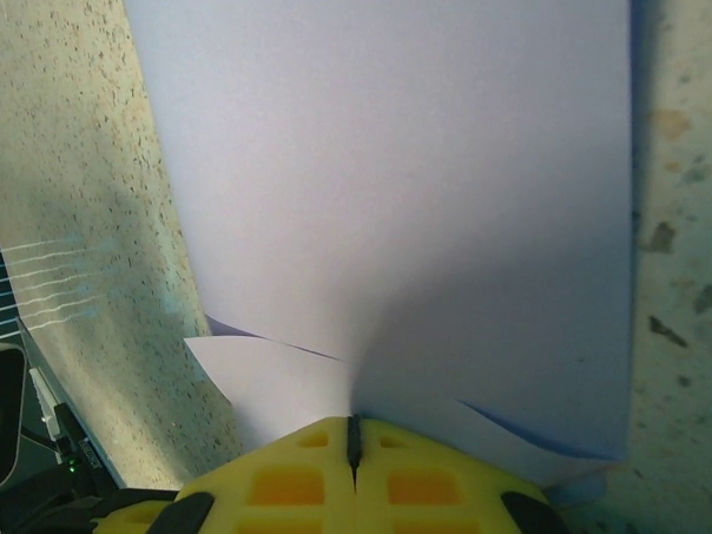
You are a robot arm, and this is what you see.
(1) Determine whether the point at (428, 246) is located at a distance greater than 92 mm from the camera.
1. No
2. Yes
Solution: 1. No
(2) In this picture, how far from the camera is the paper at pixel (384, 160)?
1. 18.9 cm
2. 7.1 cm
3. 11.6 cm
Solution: 2. 7.1 cm
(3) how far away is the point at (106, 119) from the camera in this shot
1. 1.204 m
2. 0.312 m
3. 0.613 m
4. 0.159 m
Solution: 4. 0.159 m
